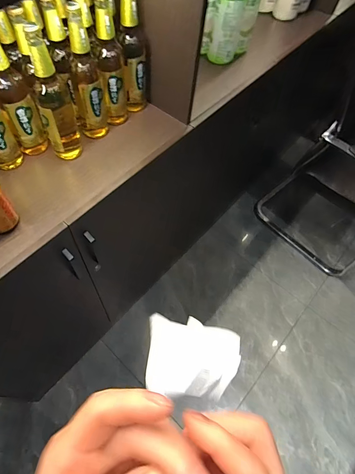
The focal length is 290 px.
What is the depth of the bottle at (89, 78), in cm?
62.4
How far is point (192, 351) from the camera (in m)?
0.26
